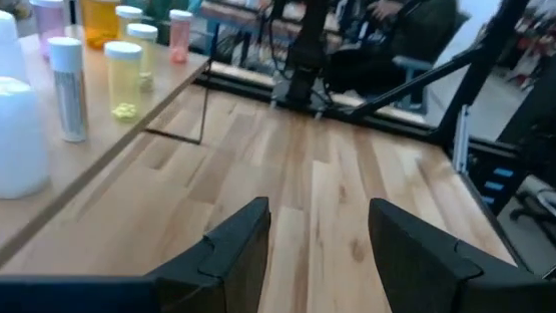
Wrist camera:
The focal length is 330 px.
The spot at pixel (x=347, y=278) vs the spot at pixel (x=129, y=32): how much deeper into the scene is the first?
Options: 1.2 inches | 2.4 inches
2.4 inches
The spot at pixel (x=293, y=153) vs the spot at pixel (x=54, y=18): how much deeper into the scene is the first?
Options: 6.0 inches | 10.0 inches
10.0 inches
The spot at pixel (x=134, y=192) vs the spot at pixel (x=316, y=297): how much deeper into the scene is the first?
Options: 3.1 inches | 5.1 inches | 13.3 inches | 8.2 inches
3.1 inches
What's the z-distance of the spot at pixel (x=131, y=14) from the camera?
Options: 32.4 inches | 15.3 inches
15.3 inches
